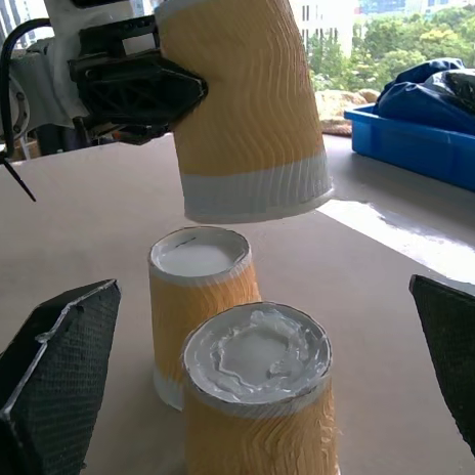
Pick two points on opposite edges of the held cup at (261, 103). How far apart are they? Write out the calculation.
Real span ≈ 6.1 cm
Endpoints: (189, 114), (314, 95)
Span in the image = √((314 − 189)² + (114 − 95)²) = 126 px
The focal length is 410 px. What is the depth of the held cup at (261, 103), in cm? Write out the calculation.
Depth = focal length × real span / span in the image = 410 × 6.1 / 126 = 19.8 cm
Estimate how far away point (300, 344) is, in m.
0.145
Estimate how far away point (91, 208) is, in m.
0.475
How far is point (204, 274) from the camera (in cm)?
19.3
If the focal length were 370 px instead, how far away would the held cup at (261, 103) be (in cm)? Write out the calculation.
Depth = focal length × real span / span in the image = 370 × 6.1 / 126 = 17.9 cm
